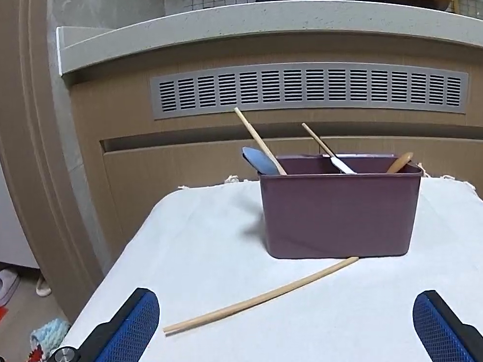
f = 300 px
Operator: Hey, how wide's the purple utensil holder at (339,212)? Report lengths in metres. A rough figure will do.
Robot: Around 0.12 metres across.
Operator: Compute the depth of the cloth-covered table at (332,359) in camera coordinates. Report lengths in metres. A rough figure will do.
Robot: About 0.23 metres from the camera.
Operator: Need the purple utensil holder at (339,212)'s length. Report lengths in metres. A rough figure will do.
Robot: About 0.18 metres.
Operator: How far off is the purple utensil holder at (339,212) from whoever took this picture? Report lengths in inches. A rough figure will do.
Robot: Roughly 13 inches from the viewpoint.
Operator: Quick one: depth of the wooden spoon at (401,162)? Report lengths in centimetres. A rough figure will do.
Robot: Maybe 35 centimetres.
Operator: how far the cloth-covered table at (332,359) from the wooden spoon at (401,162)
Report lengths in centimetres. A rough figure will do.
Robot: Roughly 24 centimetres in a straight line.
